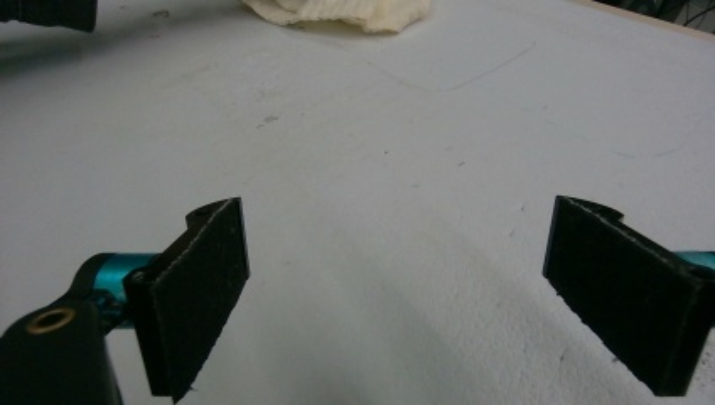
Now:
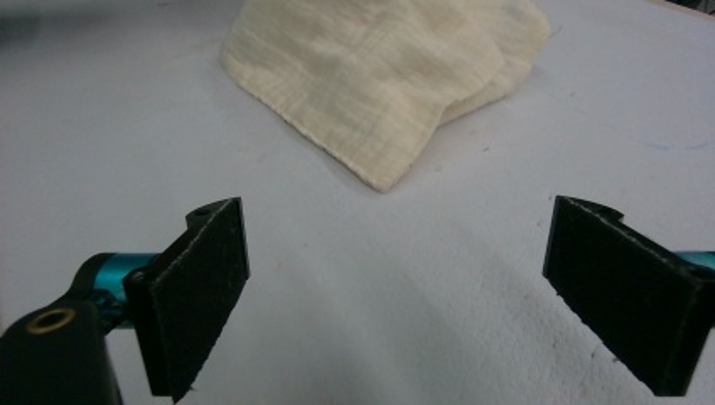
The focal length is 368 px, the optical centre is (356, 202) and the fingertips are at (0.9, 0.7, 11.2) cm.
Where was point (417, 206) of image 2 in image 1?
[396, 221]
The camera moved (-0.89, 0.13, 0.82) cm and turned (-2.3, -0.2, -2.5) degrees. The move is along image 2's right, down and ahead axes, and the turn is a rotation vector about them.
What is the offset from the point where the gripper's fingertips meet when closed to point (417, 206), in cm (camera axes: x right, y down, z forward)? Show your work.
Same point in image 1: (396, 221)
Lens distortion: small
Corrected for the turn = (396, 221) rotated by (2.3, 0.2, 2.5) degrees = (397, 208)
Disparity in x = 397 - 417 = -20 px
Pixels from centre = 397 - 356 = 41 px
Depth = (focal length * move right - pixels from centre * move ahead) / disparity = (368 * (-0.89) - 41 * 0.82) / (-20) = (-327.52 - 33.62) / (-20) = -361.14 / (-20) = 18.1 cm
Right of the camera = (x - centre x) * depth / focal length = (417 - 356) * 18.1 / 368 = 3.0 cm
Down from the camera = (y - centre y) * depth / focal length = (206 - 202) * 18.1 / 368 = 0.2 cm
Offset = (right, down, depth) - fingertips = (3.0, 0.2, 18.1) - (0.9, 0.7, 11.2) = (2.1, -0.5, 6.9) cm
Would closing now pinch that exact spot? no
